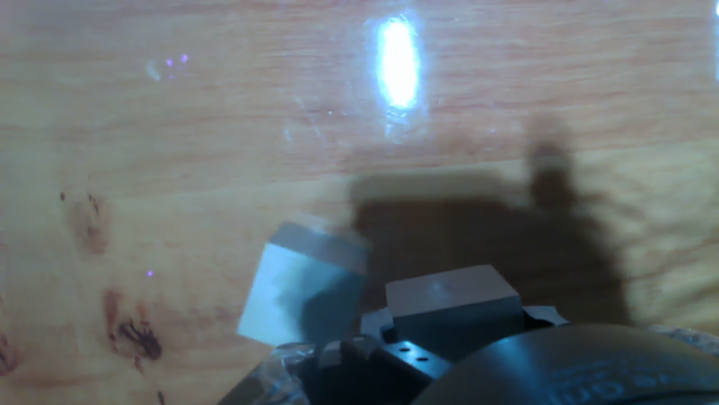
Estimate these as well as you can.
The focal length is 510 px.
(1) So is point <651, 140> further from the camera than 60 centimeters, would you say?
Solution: No
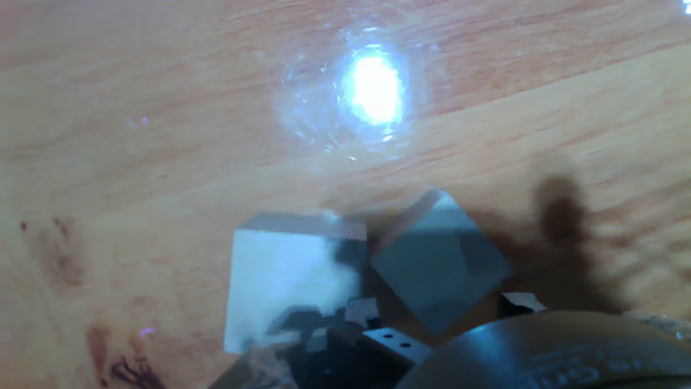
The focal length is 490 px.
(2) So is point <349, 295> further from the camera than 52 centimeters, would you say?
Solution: No
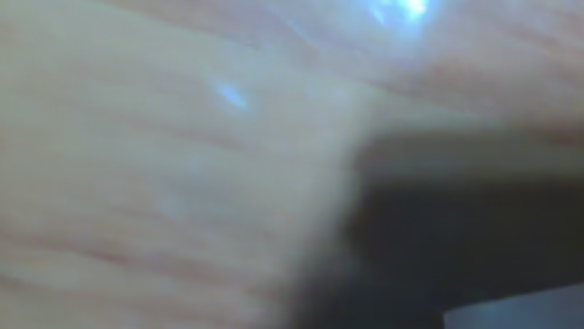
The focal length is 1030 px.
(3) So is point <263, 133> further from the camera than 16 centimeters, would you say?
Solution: Yes
